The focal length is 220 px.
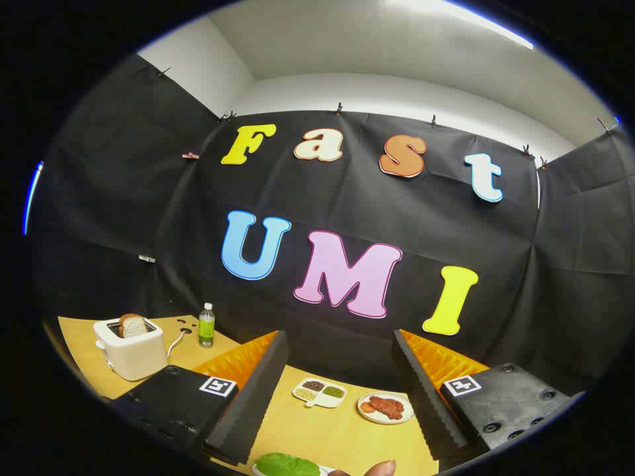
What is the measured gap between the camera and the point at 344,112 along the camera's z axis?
2.898 feet

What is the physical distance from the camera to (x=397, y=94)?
0.84 m

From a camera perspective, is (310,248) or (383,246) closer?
(383,246)

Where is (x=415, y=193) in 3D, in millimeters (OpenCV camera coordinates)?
(353, -193, 724)

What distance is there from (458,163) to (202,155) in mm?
1361

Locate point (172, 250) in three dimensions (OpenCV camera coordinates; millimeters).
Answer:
(-787, 64, 976)

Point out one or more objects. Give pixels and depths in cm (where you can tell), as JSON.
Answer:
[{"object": "leafy greens", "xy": [286, 465]}, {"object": "white toaster", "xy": [130, 347]}, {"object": "green-labelled bottle", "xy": [206, 325], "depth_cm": 66.2}, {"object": "white divided dish", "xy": [319, 393], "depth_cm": 50.3}, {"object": "round plate", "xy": [385, 407], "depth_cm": 42.2}, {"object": "yellow table", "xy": [325, 433]}]

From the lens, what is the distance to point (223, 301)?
85.6cm

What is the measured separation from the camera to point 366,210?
0.76 meters

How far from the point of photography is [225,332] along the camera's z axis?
2.701 feet

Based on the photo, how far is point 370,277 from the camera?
70.9 centimetres

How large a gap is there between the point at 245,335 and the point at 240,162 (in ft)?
3.02

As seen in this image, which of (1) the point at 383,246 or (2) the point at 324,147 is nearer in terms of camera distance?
(1) the point at 383,246

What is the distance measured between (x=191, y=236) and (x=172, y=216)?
205 millimetres

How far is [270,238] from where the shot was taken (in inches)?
33.23

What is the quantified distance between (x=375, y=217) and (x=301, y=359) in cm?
67.9

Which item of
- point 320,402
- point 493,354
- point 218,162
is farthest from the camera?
point 218,162

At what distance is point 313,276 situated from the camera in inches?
30.12
